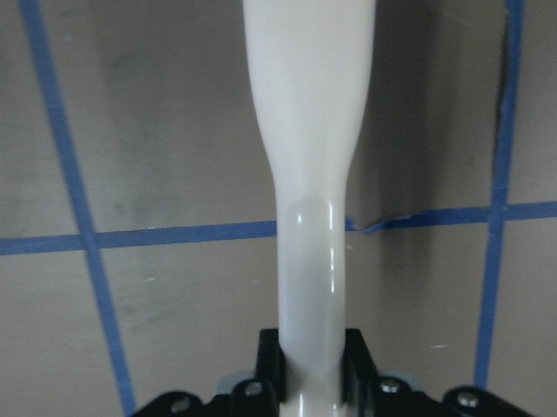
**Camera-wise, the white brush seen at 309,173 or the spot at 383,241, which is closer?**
The white brush seen at 309,173, it seems.

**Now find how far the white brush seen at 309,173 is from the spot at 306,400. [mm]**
approx 79 mm

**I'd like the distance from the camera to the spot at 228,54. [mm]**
213 mm.

